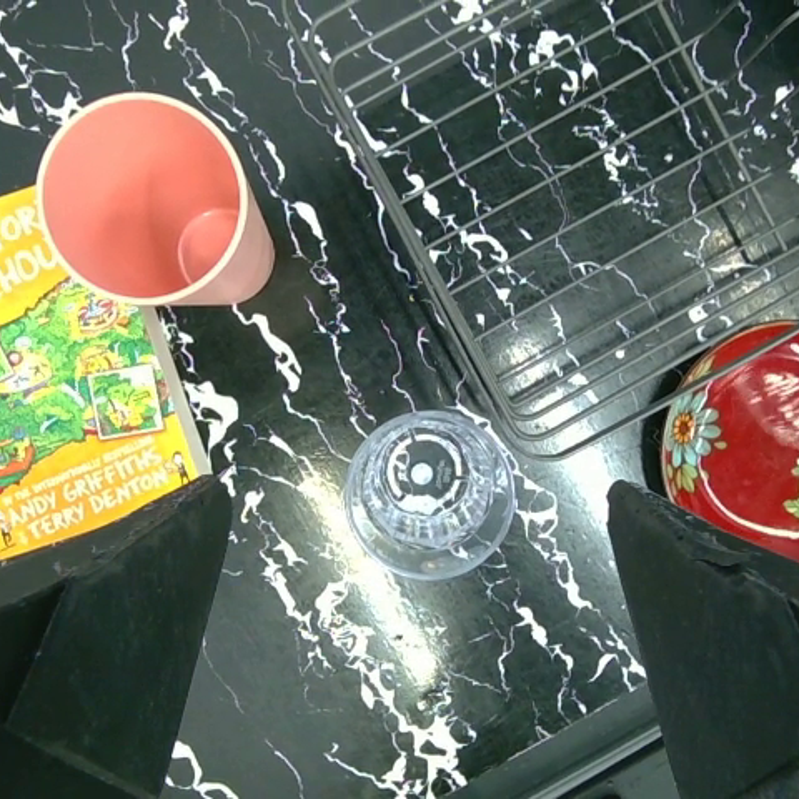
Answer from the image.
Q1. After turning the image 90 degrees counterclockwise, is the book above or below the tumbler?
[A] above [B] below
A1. [B]

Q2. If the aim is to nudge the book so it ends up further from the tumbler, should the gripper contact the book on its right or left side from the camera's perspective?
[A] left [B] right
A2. [B]

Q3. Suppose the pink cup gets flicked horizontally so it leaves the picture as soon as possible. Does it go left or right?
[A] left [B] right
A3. [A]

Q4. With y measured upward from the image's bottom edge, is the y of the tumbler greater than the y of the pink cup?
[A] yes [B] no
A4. [B]

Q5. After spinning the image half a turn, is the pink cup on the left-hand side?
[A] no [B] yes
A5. [A]

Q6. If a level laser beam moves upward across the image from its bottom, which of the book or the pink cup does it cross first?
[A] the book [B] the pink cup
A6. [A]

